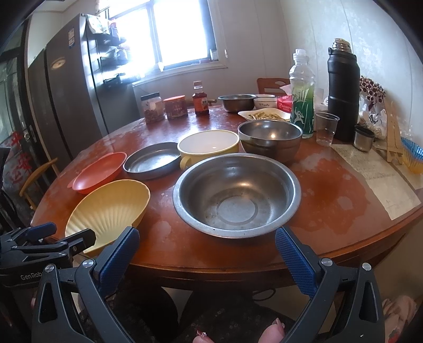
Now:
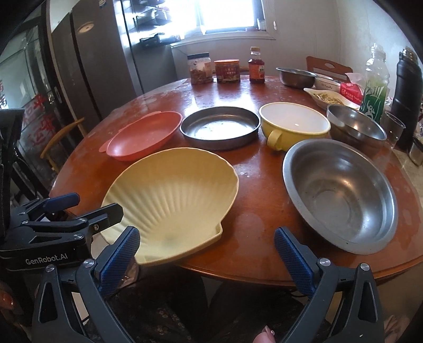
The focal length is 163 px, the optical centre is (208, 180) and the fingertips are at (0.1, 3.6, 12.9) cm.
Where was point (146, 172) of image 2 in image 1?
[97, 201]
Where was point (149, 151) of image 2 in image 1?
[98, 185]
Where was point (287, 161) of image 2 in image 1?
[179, 182]
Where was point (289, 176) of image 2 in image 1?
[178, 195]
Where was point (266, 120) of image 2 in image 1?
[180, 150]
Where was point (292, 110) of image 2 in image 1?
[208, 136]
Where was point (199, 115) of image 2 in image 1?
[141, 153]
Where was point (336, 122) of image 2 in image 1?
[243, 138]
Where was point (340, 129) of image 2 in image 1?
[248, 142]
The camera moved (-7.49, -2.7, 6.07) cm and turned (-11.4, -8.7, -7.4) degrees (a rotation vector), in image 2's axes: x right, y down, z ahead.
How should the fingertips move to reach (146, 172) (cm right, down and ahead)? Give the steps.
Same point in image 1: (97, 201)
Lens distortion: too large to triangulate
Depth by eye ≈ 19.8 cm
Right of the camera ≈ -8.0 cm
Down from the camera ≈ -1.0 cm
From the fingertips = (right, down, depth) − fingertips = (-8.0, -1.0, 19.8) − (0.1, 3.6, 12.9) = (-8.1, -4.6, 6.9) cm
Between the fingers? no
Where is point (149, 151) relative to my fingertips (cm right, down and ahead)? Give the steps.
Same point in image 1: (98, 185)
Lens distortion: too large to triangulate
Depth by eye ≈ 23.4 cm
Right of the camera ≈ -9.1 cm
Down from the camera ≈ -4.4 cm
From the fingertips = (right, down, depth) − fingertips = (-9.1, -4.4, 23.4) − (0.1, 3.6, 12.9) = (-9.2, -8.0, 10.5) cm
Between the fingers? no
